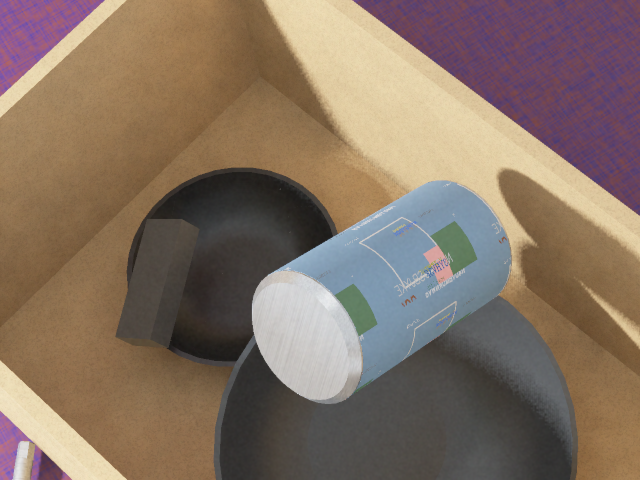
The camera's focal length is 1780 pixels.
Depth comparison between the can near (380, 290) and the block near (157, 283): which is farther?
block
Distance, the block near (157, 283) to the can near (380, 290) in cm? Just the number.
21.2
Please compute the straight-line distance between pixel (100, 257) and pixel (161, 327). Give it in cm. Just the number.
9.3
How far away does pixel (581, 108) sit from the point where this was shot in cm? Just the number.
104.9
Estimate how far from the lens pixel (161, 327) is. Give it in cm. Just the number.
96.5
I'd like to know the distance between pixel (43, 391) and pixel (258, 97). Give it in cm. Just the number.
21.9
Not the pixel distance, the real one: how far is pixel (581, 108) from pixel (98, 54) in cm? Just the number.
29.8
What is the distance between the camera and pixel (98, 54) in cm? Just the number.
92.4
